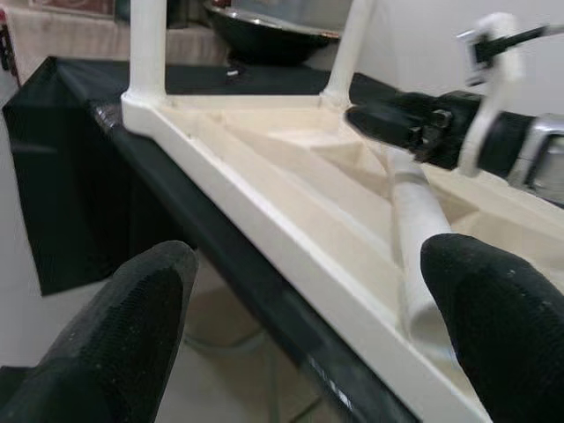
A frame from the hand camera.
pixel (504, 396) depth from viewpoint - 6.9 cm
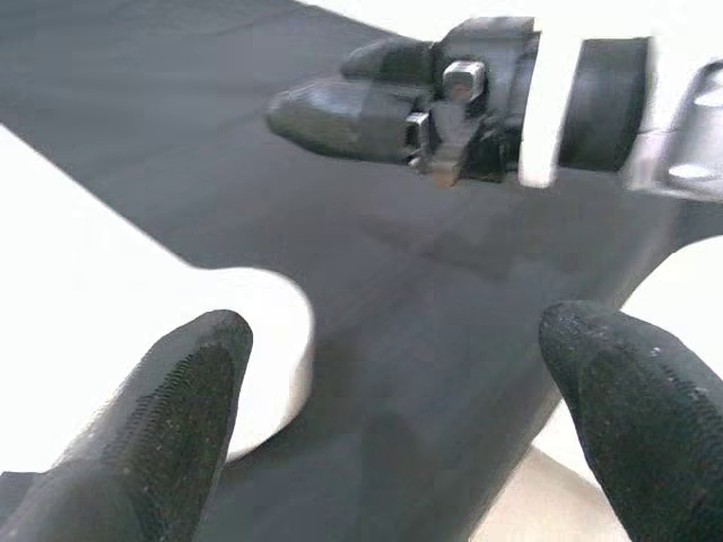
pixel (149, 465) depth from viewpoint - 6.0 cm
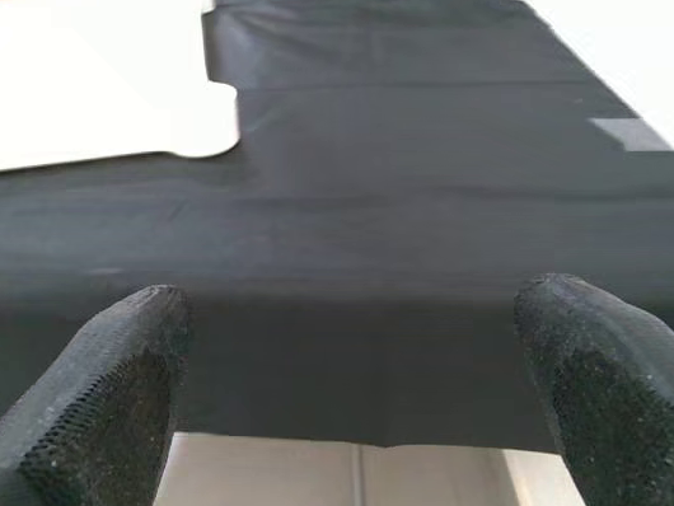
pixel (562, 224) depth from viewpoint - 28.3 cm
